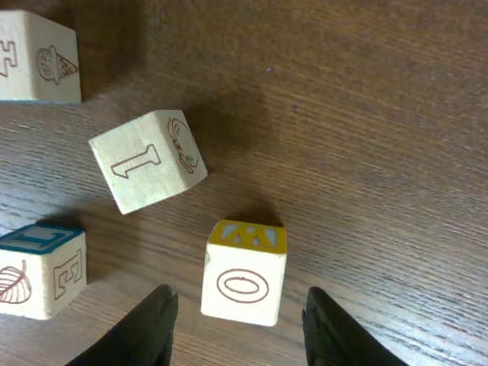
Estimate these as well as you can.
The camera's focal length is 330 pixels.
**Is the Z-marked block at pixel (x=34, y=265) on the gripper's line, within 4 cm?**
no

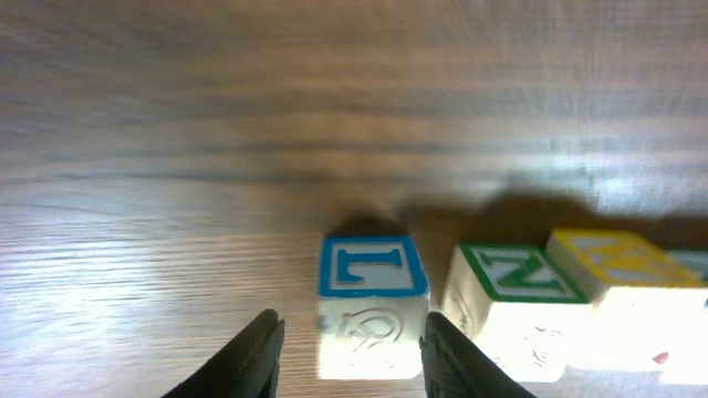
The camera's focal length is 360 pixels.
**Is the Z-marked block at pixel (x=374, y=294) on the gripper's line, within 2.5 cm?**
yes

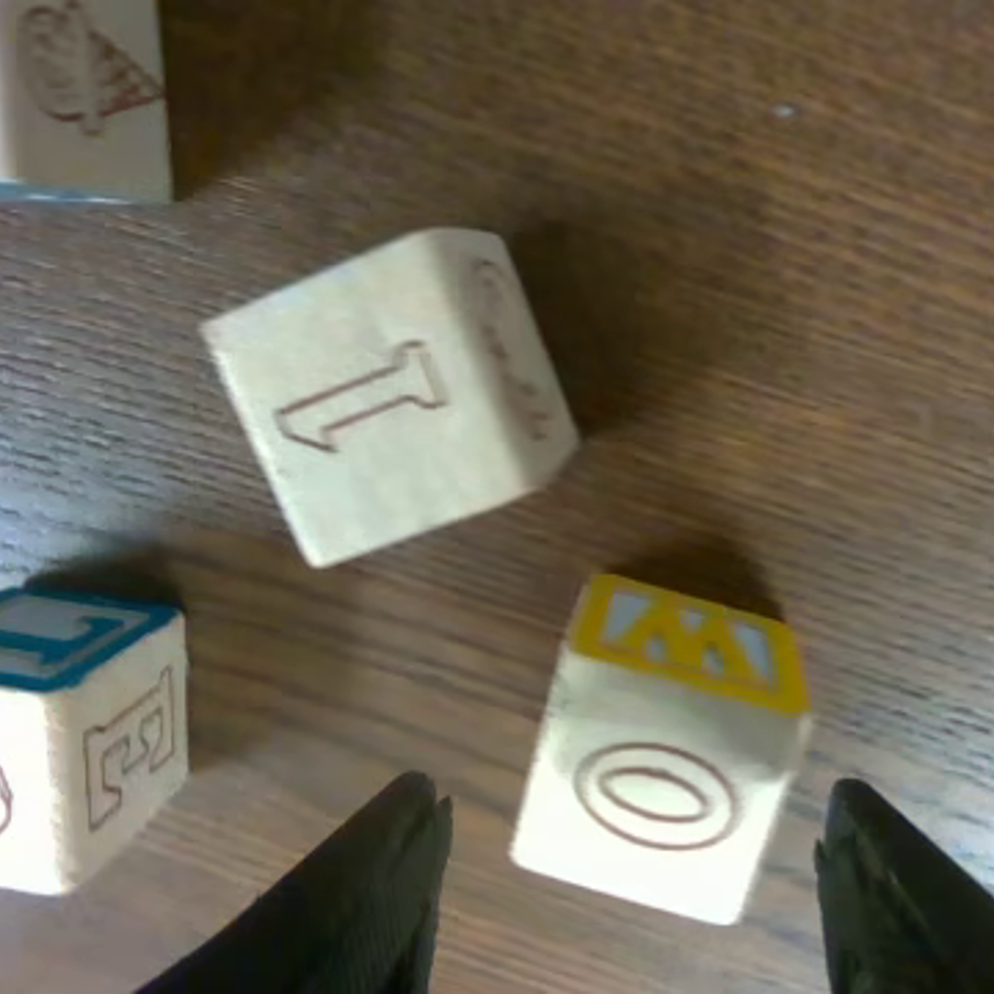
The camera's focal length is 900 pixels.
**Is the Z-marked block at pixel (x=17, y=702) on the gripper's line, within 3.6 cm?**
no

